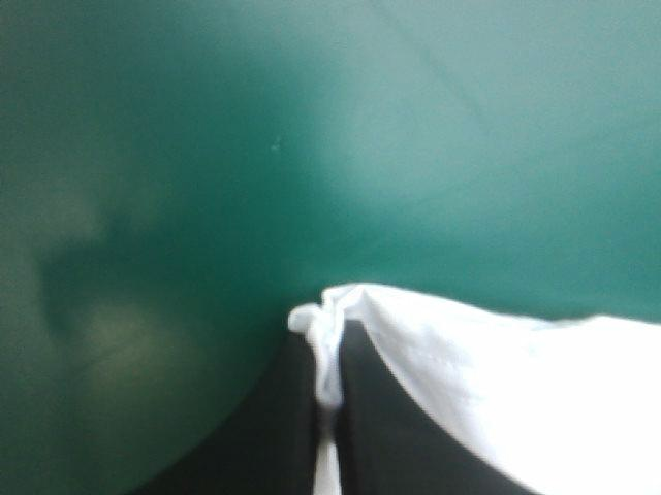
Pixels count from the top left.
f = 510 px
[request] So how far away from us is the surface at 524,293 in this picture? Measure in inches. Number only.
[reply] 4.5
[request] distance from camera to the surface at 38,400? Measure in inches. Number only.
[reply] 4.2
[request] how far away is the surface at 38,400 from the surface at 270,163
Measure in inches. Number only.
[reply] 2.7
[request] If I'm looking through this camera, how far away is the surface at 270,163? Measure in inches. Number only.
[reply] 3.8
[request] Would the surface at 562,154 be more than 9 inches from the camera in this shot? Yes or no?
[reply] No
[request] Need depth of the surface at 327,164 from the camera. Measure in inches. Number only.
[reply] 3.9
